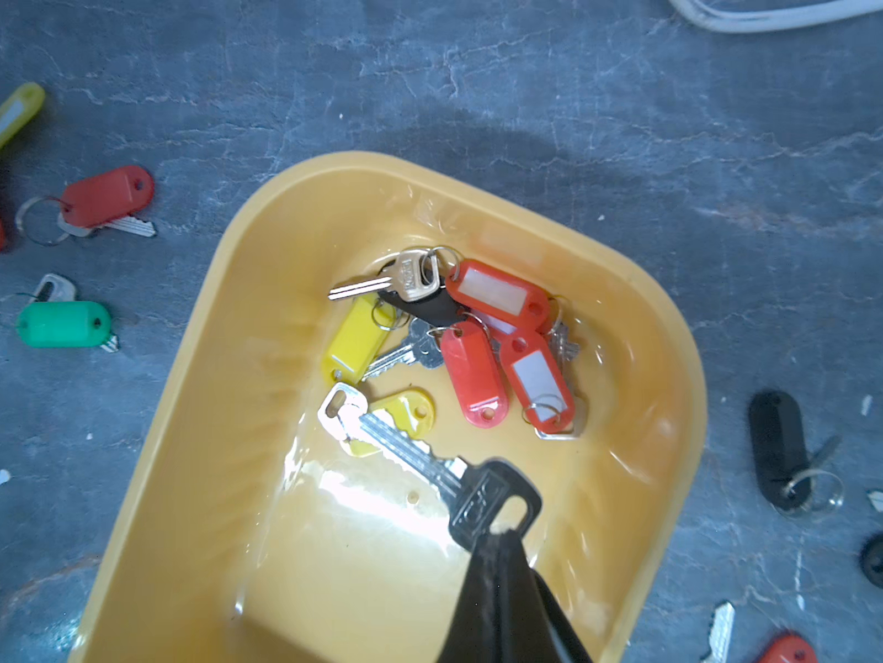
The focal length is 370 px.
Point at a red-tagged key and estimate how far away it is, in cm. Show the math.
Position in the image: (466, 343)
Edge pixels: (457, 323), (492, 426)
Size in the image = √((492 - 457)² + (426 - 323)²) = 109 px
Actual size ≈ 4.8 cm
Depth = focal length × actual size / size in the image = 370 × 4.8 / 109 = 16.3 cm
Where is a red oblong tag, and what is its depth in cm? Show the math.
Position in the image: (101, 199)
Edge pixels: (100, 174), (115, 219)
Size in the image = √((115 - 100)² + (219 - 174)²) = 47 px
Actual size ≈ 2.3 cm
Depth = focal length × actual size / size in the image = 370 × 2.3 / 47 = 18.1 cm
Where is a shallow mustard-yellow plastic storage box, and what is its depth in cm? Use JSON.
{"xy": [282, 551], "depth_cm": 18.7}
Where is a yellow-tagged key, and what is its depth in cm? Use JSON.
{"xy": [410, 406], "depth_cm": 17.9}
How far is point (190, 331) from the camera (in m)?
0.124
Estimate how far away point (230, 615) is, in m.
0.188
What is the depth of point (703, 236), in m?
0.174
